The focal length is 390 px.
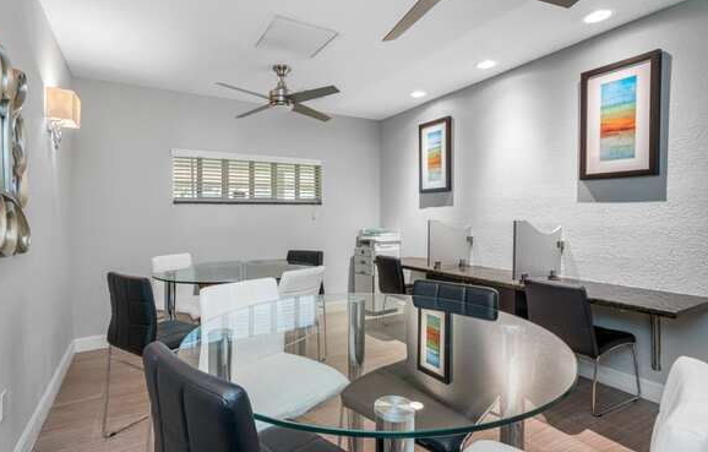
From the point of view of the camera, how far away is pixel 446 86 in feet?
12.9

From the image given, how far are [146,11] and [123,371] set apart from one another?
8.73ft

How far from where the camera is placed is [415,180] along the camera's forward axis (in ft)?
15.4

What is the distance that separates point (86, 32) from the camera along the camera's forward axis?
2647mm

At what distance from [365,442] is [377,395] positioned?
1.02 metres

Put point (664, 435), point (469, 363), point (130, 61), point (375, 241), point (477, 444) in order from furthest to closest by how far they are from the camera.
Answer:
1. point (375, 241)
2. point (130, 61)
3. point (469, 363)
4. point (477, 444)
5. point (664, 435)

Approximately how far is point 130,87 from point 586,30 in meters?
3.93

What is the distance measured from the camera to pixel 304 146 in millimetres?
4731

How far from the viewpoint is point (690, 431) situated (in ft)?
2.44

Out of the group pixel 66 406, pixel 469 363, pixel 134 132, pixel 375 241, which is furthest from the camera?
pixel 375 241

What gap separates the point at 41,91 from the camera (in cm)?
236

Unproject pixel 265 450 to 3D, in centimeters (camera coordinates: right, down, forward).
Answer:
(-28, 71, 124)

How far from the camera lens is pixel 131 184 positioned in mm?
3739

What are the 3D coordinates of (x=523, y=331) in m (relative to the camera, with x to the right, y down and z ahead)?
(0.80, 0.50, 1.88)

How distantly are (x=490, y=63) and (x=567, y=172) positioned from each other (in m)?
1.12

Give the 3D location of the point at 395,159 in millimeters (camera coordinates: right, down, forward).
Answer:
(526, -863, 5045)

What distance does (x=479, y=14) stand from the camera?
8.19 feet

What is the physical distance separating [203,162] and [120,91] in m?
1.00

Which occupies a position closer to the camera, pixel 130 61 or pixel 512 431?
pixel 512 431

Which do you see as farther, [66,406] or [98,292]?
[98,292]

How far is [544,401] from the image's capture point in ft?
3.76

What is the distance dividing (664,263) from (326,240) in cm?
332

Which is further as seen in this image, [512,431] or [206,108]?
[206,108]
